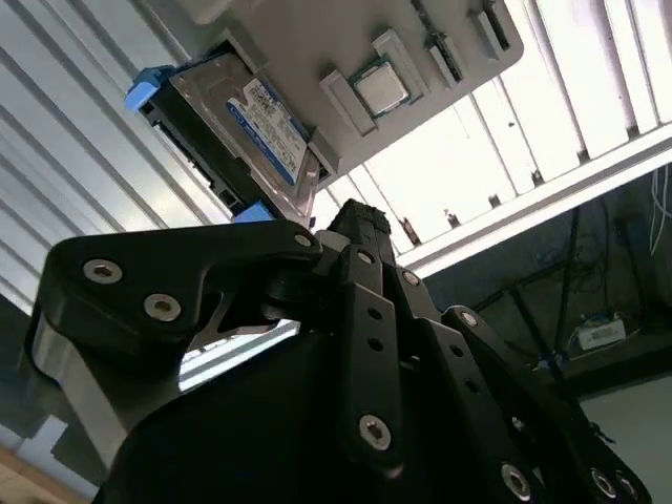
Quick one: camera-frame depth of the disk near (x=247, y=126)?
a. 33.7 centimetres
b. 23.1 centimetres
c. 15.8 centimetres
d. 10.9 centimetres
b
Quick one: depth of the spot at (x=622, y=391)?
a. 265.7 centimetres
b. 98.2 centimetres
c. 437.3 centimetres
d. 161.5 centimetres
d
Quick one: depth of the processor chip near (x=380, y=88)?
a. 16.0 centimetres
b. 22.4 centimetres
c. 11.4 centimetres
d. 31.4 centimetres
d
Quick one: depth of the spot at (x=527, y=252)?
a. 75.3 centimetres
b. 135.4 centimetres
b
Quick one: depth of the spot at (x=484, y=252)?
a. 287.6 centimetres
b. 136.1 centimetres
b
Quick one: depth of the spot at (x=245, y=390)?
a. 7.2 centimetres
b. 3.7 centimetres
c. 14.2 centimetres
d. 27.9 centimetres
a
